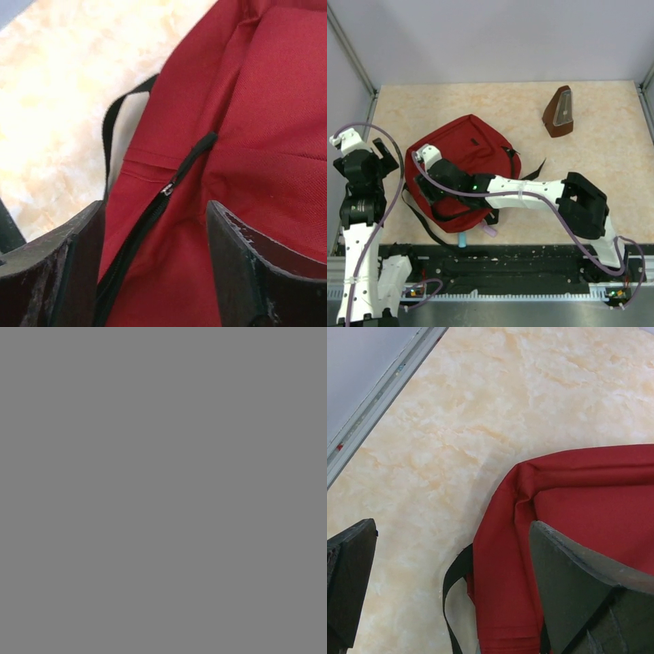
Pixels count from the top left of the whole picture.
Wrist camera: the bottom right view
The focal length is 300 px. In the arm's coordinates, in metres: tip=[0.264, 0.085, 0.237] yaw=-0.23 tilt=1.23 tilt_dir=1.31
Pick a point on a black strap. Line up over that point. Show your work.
Black strap: at (454, 579)
Spot straight below the gripper: (432, 570)
Offset right in the picture ~ 0.026 m
Offset up in the picture ~ -0.011 m
Picture right, in the arm's axes = (cos(yaw), sin(yaw)) = (cos(-0.23), sin(-0.23)) = (0.974, -0.228)
Picture up, in the arm's axes = (-sin(yaw), cos(yaw)) = (0.228, 0.974)
Move = offset right * picture right + offset up * picture up = 0.026 * (0.974, -0.228) + (-0.011) * (0.228, 0.974) = (0.023, -0.017) m
Target = tip + move = (0.264, 0.085) + (0.023, -0.017) = (0.287, 0.068) m
Length of the move = sqrt(0.023**2 + (-0.017)**2) = 0.029 m
Lined up before moving (within 0.02 m)? 0.029 >= 0.02, so no
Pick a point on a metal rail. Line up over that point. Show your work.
Metal rail: at (354, 435)
Spot straight below the gripper: (432, 570)
Offset right in the picture ~ -0.118 m
Offset up in the picture ~ 0.191 m
Picture right, in the arm's axes = (cos(yaw), sin(yaw)) = (cos(-0.23), sin(-0.23)) = (0.974, -0.228)
Picture up, in the arm's axes = (-sin(yaw), cos(yaw)) = (0.228, 0.974)
Move = offset right * picture right + offset up * picture up = -0.118 * (0.974, -0.228) + 0.191 * (0.228, 0.974) = (-0.071, 0.213) m
Target = tip + move = (0.264, 0.085) + (-0.071, 0.213) = (0.193, 0.298) m
Length of the move = sqrt((-0.071)**2 + 0.213**2) = 0.225 m
Lined up before moving (within 0.02 m)? 0.225 >= 0.02, so no
